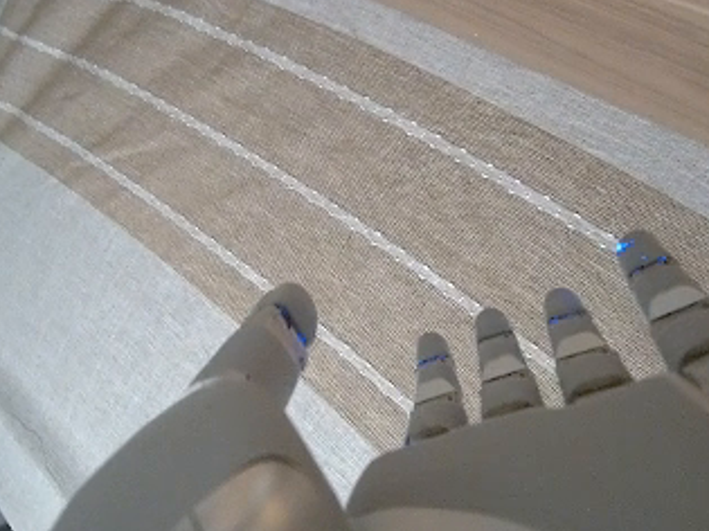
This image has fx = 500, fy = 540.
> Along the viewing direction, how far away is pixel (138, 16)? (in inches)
27.4 in.
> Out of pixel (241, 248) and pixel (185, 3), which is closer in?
Pixel (241, 248).
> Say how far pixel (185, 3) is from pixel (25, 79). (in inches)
13.0 in.
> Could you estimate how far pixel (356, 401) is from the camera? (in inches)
19.0 in.
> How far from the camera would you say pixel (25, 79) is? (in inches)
31.4 in.
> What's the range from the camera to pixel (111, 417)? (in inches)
24.1 in.
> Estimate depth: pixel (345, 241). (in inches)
20.1 in.
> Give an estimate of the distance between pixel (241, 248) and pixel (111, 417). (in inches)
10.4 in.
